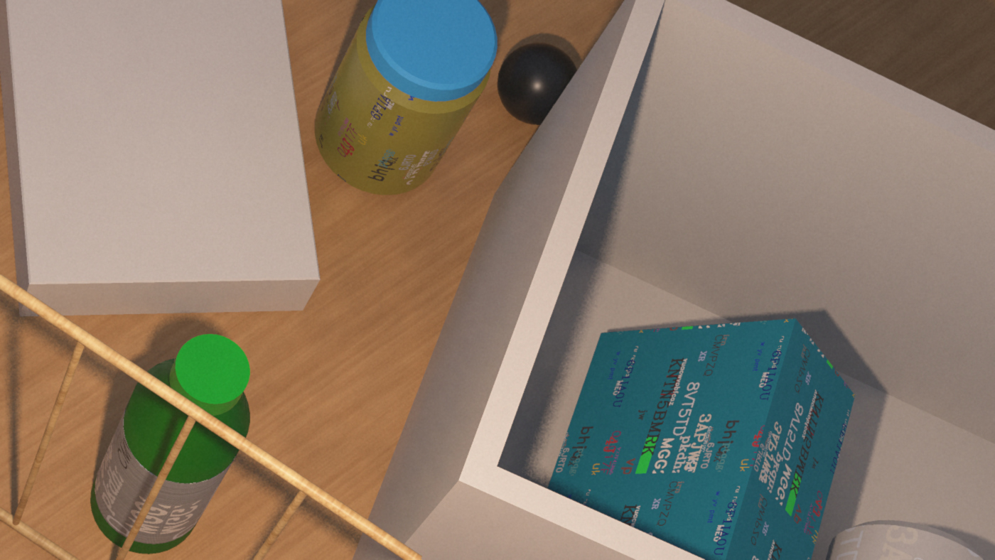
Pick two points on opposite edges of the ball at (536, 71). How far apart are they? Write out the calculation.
Actual size ≈ 4.1 cm
Endpoints: (509, 112), (554, 45)
Apparent size = sqrt((554 - 509)^2 + (112 - 45)^2) = 81 px
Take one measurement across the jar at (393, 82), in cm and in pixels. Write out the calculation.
Actual size ≈ 6.5 cm
Endpoints: (343, 58), (466, 118)
Apparent size = sqrt((466 - 343)^2 + (118 - 58)^2) = 137 px
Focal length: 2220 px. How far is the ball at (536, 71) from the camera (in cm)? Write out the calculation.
Distance from the camera = focal length * actual size / apparent size = 2220 * 4.1 / 81 = 112.4 cm
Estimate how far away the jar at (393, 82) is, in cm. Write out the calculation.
Distance from the camera = focal length * actual size / apparent size = 2220 * 6.5 / 137 = 105.3 cm
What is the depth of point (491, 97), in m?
1.17
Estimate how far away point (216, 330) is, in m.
1.06
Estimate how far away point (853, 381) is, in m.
1.16
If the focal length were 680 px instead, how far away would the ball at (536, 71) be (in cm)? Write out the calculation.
Distance from the camera = focal length * actual size / apparent size = 680 * 4.1 / 81 = 34.4 cm
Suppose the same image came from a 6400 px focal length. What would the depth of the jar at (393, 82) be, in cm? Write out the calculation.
Distance from the camera = focal length * actual size / apparent size = 6400 * 6.5 / 137 = 303.6 cm
